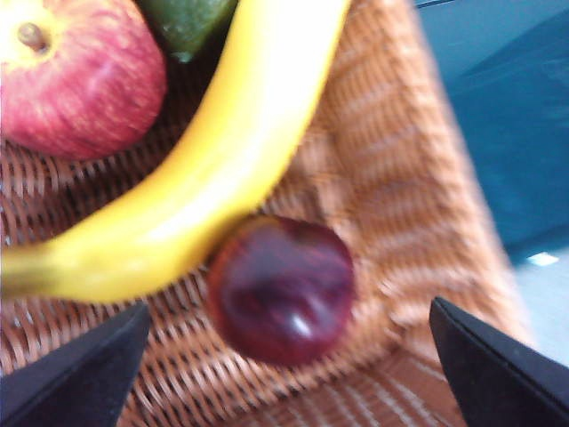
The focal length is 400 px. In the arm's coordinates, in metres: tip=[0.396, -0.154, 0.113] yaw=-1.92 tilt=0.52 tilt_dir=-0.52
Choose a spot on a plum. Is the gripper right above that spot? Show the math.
Plum: pixel (280, 290)
Going straight down, the gripper lands at: (290, 307)
Offset right in the picture: about -0.003 m
Offset up in the picture: about 0.005 m
Picture right, in the arm's axes = (cos(yaw), sin(yaw)) = (cos(-1.92), sin(-1.92)) = (-0.342, -0.940)
Picture up, in the arm's axes = (-sin(yaw), cos(yaw)) = (0.940, -0.342)
Move = offset right * picture right + offset up * picture up = -0.003 * (-0.342, -0.940) + 0.005 * (0.940, -0.342) = (0.006, 0.001) m
Target = tip + move = (0.396, -0.154) + (0.006, 0.001) = (0.402, -0.153) m
Length of the move = sqrt(0.006^2 + 0.001^2) = 0.006 m
Lined up (within 0.02 m)? 0.006 < 0.02, so yes
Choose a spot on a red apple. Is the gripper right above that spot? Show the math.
Red apple: pixel (81, 81)
Going straight down, the gripper lands at: (290, 307)
Offset right in the picture: about -0.068 m
Offset up in the picture: about 0.073 m
Picture right, in the arm's axes = (cos(yaw), sin(yaw)) = (cos(-1.92), sin(-1.92)) = (-0.342, -0.940)
Picture up, in the arm's axes = (-sin(yaw), cos(yaw)) = (0.940, -0.342)
Move = offset right * picture right + offset up * picture up = -0.068 * (-0.342, -0.940) + 0.073 * (0.940, -0.342) = (0.092, 0.039) m
Target = tip + move = (0.396, -0.154) + (0.092, 0.039) = (0.488, -0.115) m
Length of the move = sqrt(0.092^2 + 0.039^2) = 0.100 m
Lined up (within 0.02 m)? 0.100 >= 0.02, so no
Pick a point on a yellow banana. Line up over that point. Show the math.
Yellow banana: pixel (204, 168)
Going straight down, the gripper lands at: (290, 307)
Offset right in the picture: about -0.031 m
Offset up in the picture: about 0.051 m
Picture right, in the arm's axes = (cos(yaw), sin(yaw)) = (cos(-1.92), sin(-1.92)) = (-0.342, -0.940)
Picture up, in the arm's axes = (-sin(yaw), cos(yaw)) = (0.940, -0.342)
Move = offset right * picture right + offset up * picture up = -0.031 * (-0.342, -0.940) + 0.051 * (0.940, -0.342) = (0.059, 0.012) m
Target = tip + move = (0.396, -0.154) + (0.059, 0.012) = (0.455, -0.142) m
Length of the move = sqrt(0.059^2 + 0.012^2) = 0.060 m
Lined up before moving (within 0.02 m)? 0.060 >= 0.02, so no
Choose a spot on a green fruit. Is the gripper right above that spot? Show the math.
Green fruit: pixel (182, 22)
Going straight down, the gripper lands at: (290, 307)
Offset right in the picture: about -0.041 m
Offset up in the picture: about 0.111 m
Picture right, in the arm's axes = (cos(yaw), sin(yaw)) = (cos(-1.92), sin(-1.92)) = (-0.342, -0.940)
Picture up, in the arm's axes = (-sin(yaw), cos(yaw)) = (0.940, -0.342)
Move = offset right * picture right + offset up * picture up = -0.041 * (-0.342, -0.940) + 0.111 * (0.940, -0.342) = (0.118, 0.001) m
Target = tip + move = (0.396, -0.154) + (0.118, 0.001) = (0.514, -0.153) m
Length of the move = sqrt(0.118^2 + 0.001^2) = 0.118 m
Lined up (within 0.02 m)? 0.118 >= 0.02, so no
